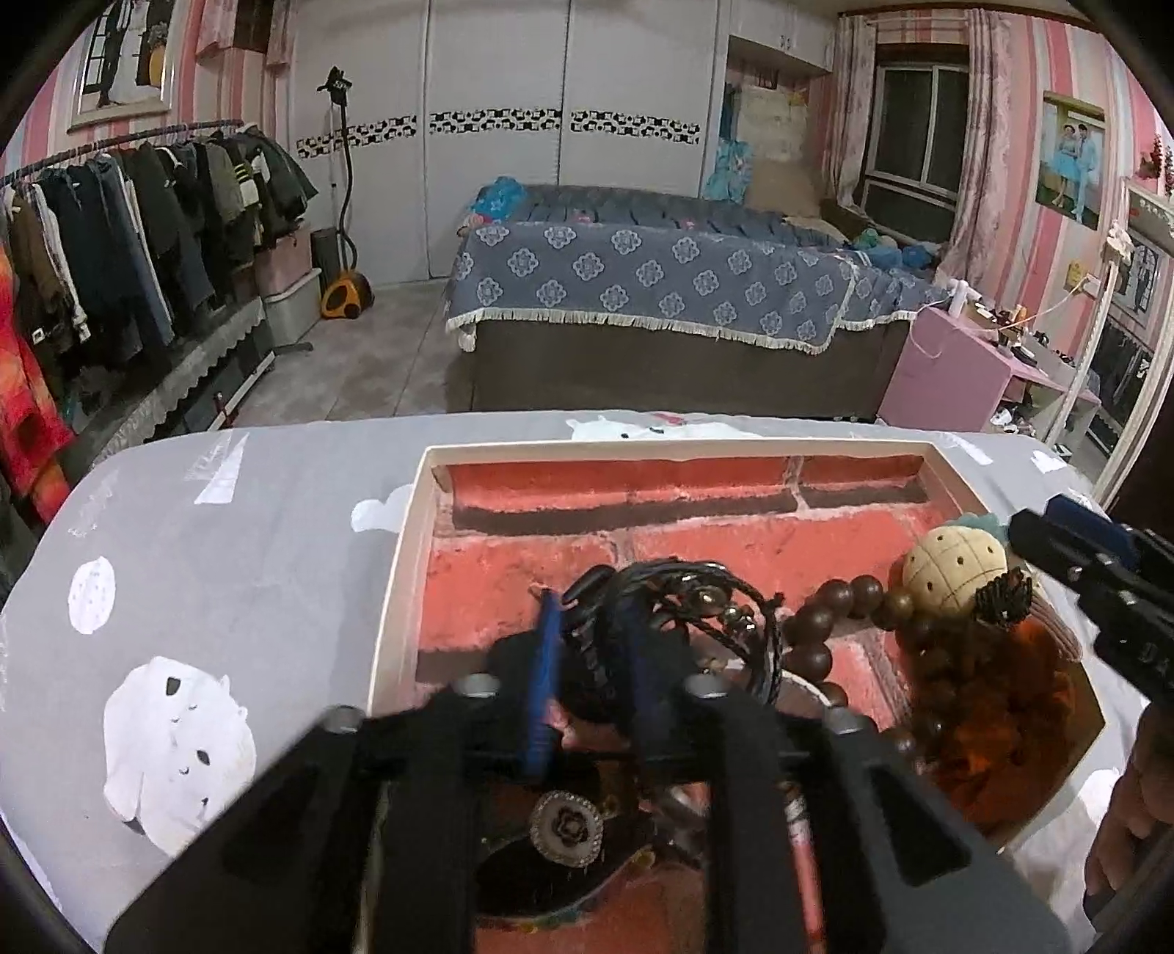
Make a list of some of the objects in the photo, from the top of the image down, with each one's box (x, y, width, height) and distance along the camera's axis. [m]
- yellow vacuum cleaner: [318, 66, 55, 252], 2.329 m
- bed: [444, 186, 499, 234], 1.188 m
- pink desk: [880, 307, 185, 125], 1.246 m
- brick-patterned box: [368, 438, 736, 361], 0.221 m
- beige woven ball: [903, 525, 104, 91], 0.161 m

